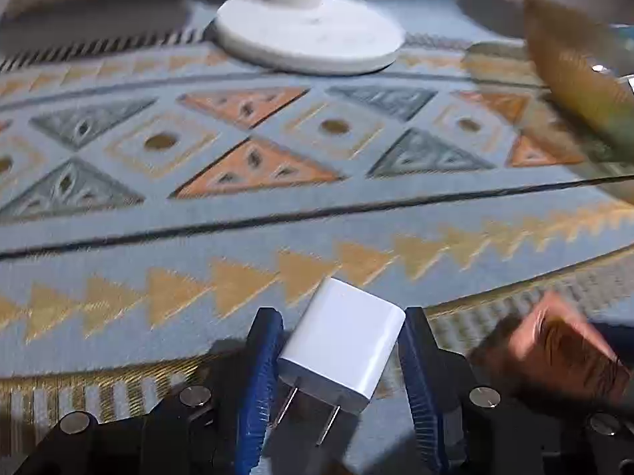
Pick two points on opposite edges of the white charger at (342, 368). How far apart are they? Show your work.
Actual size ≈ 2.5 cm
Edge pixels: (287, 341), (376, 385)
Size in the image = √((376 − 287)² + (385 − 341)²) = 99 px
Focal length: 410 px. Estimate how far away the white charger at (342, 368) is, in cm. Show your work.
Distance from the camera = focal length × actual size ÷ size in the image = 410 × 2.5 ÷ 99 = 10.4 cm
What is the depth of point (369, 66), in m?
0.280
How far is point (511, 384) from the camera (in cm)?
13.0
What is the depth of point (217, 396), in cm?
8.0
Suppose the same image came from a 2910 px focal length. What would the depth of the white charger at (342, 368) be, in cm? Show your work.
Distance from the camera = focal length × actual size ÷ size in the image = 2910 × 2.5 ÷ 99 = 73.5 cm
